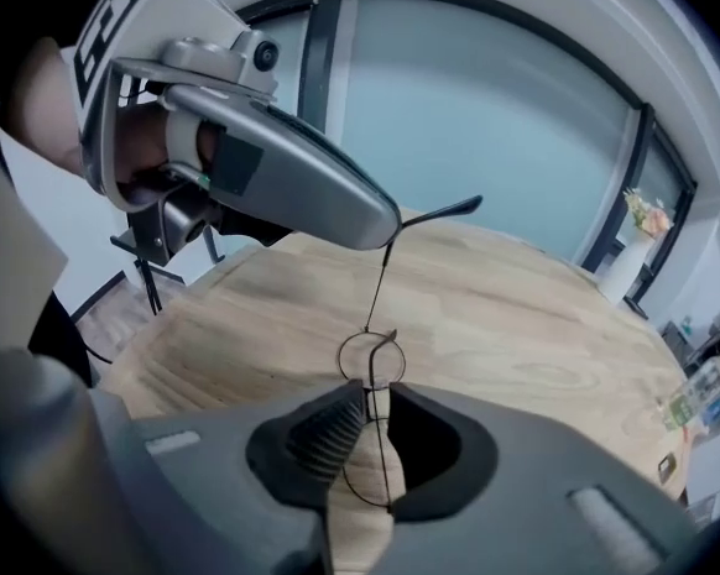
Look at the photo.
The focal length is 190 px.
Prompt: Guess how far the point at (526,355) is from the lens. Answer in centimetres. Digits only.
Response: 15.6

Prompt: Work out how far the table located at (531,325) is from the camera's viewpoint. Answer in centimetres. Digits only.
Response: 19.3

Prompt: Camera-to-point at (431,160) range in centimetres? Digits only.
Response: 74.8

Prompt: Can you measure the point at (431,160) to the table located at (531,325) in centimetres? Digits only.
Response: 86.0

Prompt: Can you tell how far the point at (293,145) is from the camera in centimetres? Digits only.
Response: 5.2

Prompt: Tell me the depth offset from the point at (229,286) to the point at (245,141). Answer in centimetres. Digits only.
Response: -15.3

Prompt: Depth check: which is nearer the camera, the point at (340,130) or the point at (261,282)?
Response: point at (261,282)

